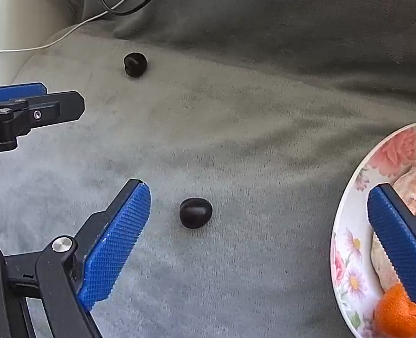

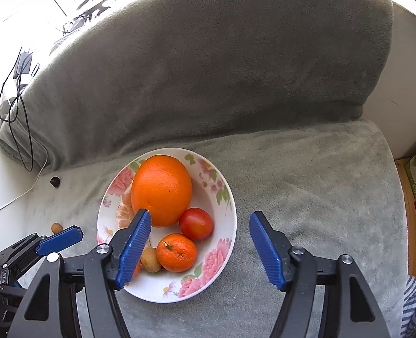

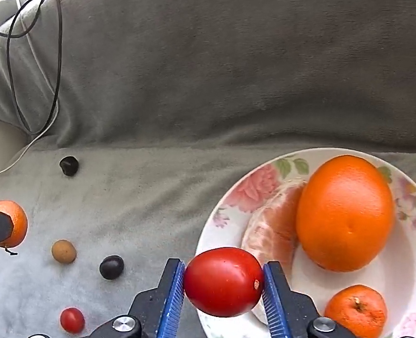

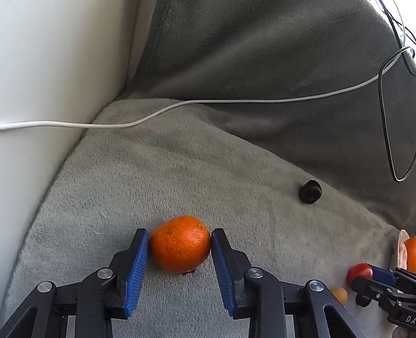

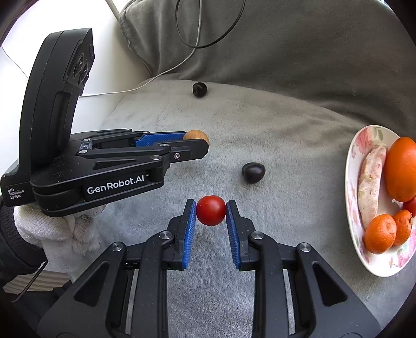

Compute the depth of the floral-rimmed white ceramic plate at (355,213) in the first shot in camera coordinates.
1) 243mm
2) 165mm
2)
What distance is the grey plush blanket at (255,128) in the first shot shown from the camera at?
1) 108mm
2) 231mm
2)
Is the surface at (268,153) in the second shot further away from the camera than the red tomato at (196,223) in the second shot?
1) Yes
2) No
1)
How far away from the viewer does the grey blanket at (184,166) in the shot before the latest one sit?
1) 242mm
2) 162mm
2)
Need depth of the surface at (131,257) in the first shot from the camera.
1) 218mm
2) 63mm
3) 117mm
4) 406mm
1)
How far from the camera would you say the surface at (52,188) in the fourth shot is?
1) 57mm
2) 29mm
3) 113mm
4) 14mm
3)
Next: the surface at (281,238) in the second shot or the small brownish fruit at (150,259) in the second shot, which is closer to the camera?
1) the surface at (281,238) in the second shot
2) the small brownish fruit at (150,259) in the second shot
1)
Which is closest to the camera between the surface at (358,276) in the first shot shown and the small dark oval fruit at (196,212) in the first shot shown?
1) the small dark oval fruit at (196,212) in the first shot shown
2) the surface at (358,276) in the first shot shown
2)
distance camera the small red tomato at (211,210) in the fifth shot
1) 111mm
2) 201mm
1)
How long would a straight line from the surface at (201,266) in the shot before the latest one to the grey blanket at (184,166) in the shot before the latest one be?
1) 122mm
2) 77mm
2)
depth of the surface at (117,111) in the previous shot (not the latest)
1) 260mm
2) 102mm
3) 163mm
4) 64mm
3)
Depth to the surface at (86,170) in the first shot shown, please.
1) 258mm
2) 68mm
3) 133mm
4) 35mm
1)
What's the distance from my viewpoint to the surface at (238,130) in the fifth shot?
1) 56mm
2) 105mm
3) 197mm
3)
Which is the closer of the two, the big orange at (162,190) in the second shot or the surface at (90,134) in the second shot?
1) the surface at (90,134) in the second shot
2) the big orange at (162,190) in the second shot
2)
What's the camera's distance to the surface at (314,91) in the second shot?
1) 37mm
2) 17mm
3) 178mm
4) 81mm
3)
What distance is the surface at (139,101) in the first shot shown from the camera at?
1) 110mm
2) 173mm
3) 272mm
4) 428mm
3)
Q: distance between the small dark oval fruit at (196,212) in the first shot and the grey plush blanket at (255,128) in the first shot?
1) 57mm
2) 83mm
2)
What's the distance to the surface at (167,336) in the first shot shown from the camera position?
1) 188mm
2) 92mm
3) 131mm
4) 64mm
1)
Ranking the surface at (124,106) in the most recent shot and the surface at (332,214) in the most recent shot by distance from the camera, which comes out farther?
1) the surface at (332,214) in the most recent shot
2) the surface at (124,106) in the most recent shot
2)
